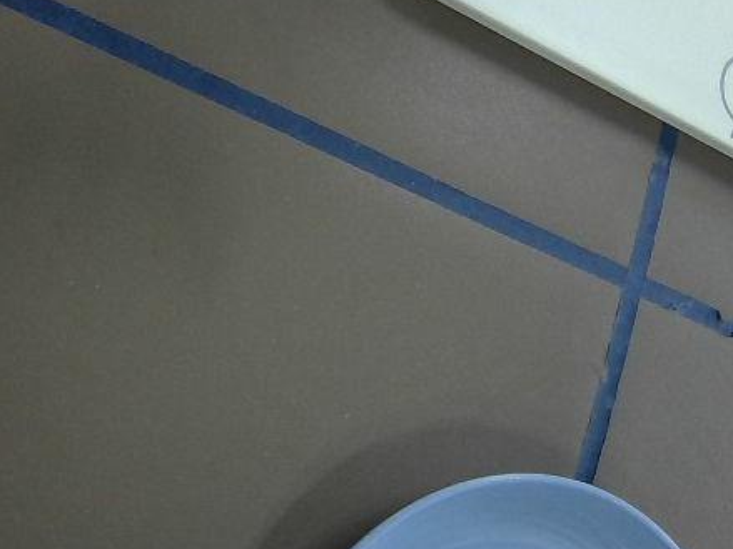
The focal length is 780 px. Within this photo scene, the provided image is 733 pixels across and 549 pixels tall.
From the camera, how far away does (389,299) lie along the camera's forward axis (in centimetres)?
31.0

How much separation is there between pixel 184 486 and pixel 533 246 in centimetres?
17.3

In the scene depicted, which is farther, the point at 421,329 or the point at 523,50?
the point at 523,50

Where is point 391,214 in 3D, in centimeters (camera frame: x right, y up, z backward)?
(1.0, 2.4, -31.4)

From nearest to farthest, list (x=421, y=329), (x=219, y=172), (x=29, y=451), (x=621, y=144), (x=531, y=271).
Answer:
(x=29, y=451)
(x=219, y=172)
(x=421, y=329)
(x=531, y=271)
(x=621, y=144)

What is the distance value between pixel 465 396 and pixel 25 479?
166 mm

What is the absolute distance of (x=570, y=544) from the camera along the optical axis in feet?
1.052

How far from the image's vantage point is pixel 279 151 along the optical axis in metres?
0.301

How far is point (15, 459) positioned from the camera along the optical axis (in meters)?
0.258

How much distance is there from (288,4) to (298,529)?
0.668ft

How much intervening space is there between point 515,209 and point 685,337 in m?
0.102

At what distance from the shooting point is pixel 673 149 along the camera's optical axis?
36.8 centimetres

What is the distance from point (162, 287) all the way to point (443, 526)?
0.446 ft

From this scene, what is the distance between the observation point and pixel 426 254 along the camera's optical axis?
0.318m

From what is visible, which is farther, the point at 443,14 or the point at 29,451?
the point at 443,14

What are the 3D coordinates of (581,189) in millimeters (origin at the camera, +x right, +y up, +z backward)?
(95, 38, -347)

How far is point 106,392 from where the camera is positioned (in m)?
0.270

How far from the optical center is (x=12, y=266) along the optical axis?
263mm

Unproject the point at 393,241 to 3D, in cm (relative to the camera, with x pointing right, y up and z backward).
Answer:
(1.1, 1.3, -31.3)

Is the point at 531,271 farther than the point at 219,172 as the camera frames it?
Yes

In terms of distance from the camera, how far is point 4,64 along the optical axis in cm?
26.8

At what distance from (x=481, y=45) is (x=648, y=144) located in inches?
3.67

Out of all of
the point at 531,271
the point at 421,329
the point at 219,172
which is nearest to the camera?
the point at 219,172
